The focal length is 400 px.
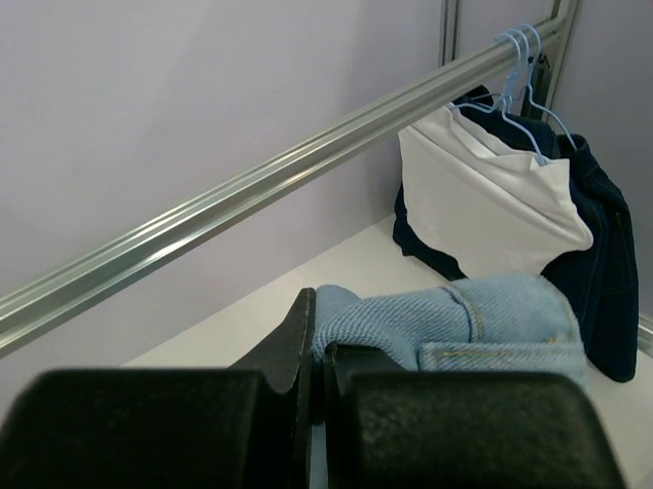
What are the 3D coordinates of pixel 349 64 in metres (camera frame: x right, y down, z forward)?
(0.043, -0.343, 0.763)

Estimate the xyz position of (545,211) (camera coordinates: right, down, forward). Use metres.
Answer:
(0.303, -0.046, 0.550)

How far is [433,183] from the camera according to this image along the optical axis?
735 mm

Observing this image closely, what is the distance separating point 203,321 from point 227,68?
53.3cm

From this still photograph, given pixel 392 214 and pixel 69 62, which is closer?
pixel 69 62

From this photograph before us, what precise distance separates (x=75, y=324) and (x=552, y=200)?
809mm

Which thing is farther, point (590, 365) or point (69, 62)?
point (590, 365)

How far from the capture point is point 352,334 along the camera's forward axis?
0.10 meters

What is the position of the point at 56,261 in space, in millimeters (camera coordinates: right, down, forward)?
(-440, 28, 646)

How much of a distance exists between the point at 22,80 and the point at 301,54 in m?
0.41

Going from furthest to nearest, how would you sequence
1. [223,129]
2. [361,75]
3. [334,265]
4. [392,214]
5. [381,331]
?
[392,214], [334,265], [361,75], [223,129], [381,331]

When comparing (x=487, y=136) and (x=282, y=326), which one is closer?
(x=282, y=326)

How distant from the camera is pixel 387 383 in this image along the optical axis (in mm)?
33

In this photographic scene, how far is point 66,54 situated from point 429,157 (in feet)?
1.84

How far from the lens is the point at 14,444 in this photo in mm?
30

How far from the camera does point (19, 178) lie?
55.9 centimetres

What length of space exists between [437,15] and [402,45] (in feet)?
0.33

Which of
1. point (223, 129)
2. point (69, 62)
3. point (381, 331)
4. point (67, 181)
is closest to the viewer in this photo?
point (381, 331)

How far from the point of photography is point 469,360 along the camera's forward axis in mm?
100

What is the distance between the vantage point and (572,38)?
0.58 metres

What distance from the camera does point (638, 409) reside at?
634 mm

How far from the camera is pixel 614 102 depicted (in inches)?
23.52

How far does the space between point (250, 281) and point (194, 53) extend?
0.49 meters
